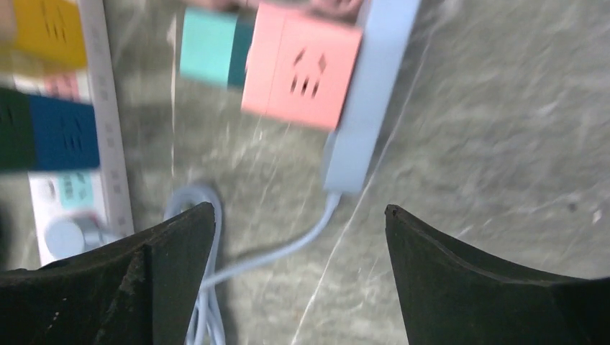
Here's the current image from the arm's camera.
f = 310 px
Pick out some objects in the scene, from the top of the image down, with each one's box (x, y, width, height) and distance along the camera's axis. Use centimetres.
yellow block: [0, 0, 87, 76], 24.2 cm
grey power strip: [14, 0, 120, 265], 26.5 cm
pink cube: [242, 4, 121, 128], 17.5 cm
teal block: [180, 8, 57, 78], 19.2 cm
blue and green block: [0, 88, 100, 84], 22.0 cm

